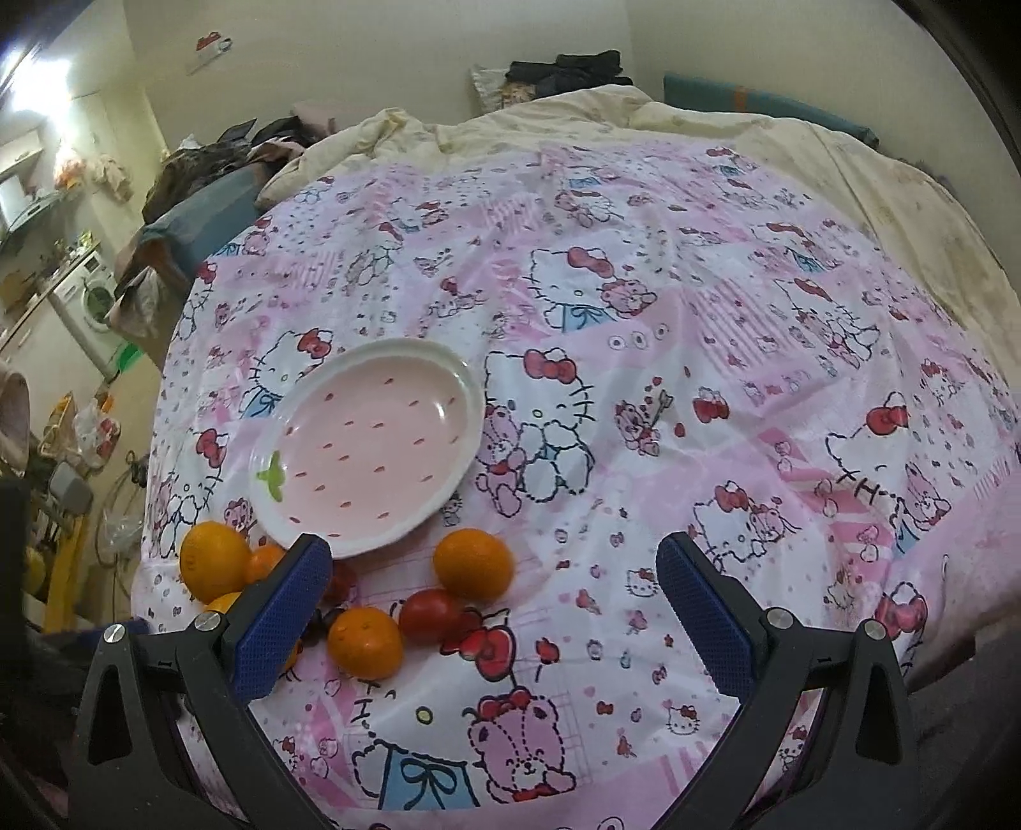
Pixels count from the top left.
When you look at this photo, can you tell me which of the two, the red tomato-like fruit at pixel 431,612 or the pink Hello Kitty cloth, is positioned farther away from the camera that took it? In terms of distance to the camera, between the red tomato-like fruit at pixel 431,612 and the pink Hello Kitty cloth the larger belongs to the pink Hello Kitty cloth.
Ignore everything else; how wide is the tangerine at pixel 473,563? The estimated width of the tangerine at pixel 473,563 is 4.4 cm.
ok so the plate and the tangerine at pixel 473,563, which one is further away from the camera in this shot Ranking the plate and the tangerine at pixel 473,563 by depth, the farther comes out as the plate.
